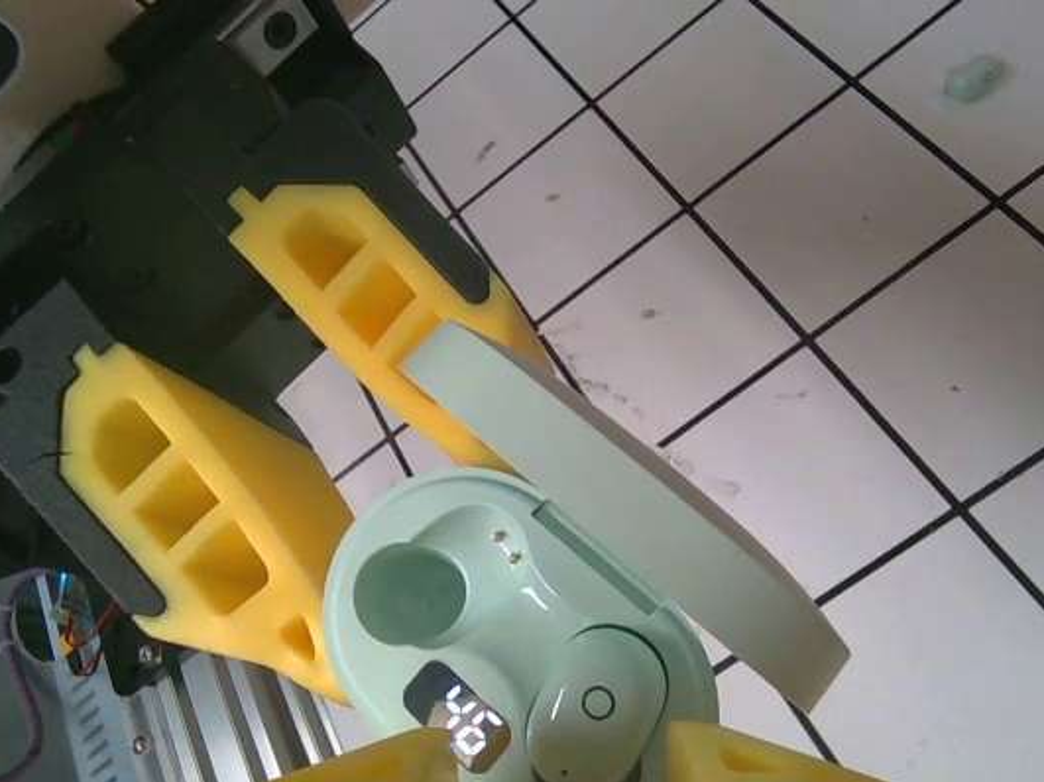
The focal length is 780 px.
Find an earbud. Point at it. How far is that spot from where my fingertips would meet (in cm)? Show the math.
Where the fingertips would meet: pixel (561, 766), depth ≈ 9.3 cm
Earbud: pixel (594, 712), depth ≈ 9.9 cm
Forward = object depth - fingertip depth = 9.9 - 9.3 = 0.6 cm
Right of the fingertips ≈ 0.4 cm
Down from the fingertips ≈ -0.5 cm
Total distance = √(forward² + right² + down²) = √(0.6² + 0.4² + (-0.5)²) = 0.9 cm
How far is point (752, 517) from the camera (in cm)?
34.2
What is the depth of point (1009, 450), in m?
0.311
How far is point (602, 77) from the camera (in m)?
0.448
